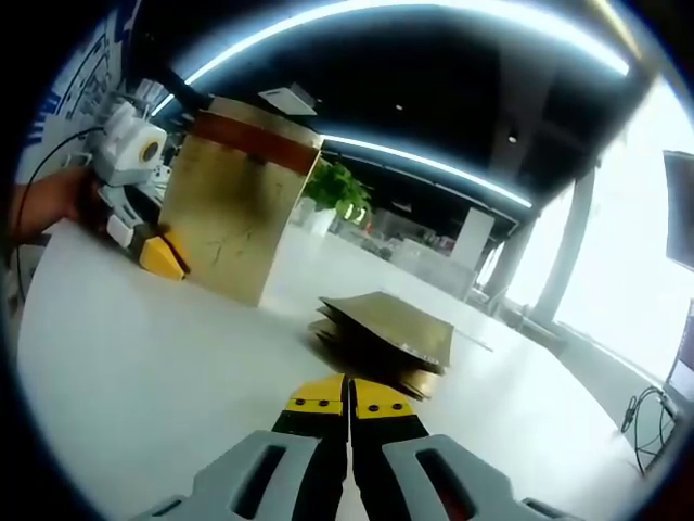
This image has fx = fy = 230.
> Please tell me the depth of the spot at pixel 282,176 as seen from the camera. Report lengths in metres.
0.169 metres
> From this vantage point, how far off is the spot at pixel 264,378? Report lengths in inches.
4.9 inches
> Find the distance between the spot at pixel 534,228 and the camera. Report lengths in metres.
3.270 metres
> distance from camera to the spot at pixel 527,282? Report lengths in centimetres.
271.9 centimetres
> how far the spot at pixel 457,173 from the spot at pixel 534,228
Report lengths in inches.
70.4 inches
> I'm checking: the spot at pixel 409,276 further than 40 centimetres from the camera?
yes
